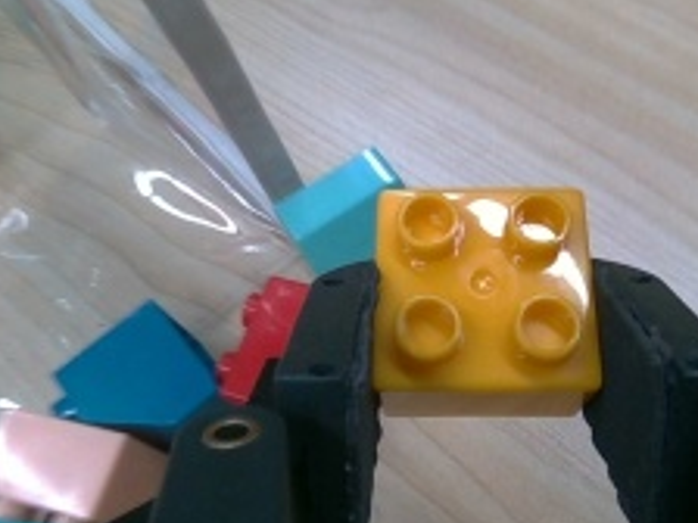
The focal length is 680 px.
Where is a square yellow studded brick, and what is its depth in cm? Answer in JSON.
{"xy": [484, 303], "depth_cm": 9.4}
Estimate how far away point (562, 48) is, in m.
0.23
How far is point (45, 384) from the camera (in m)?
0.19
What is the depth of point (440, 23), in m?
0.24
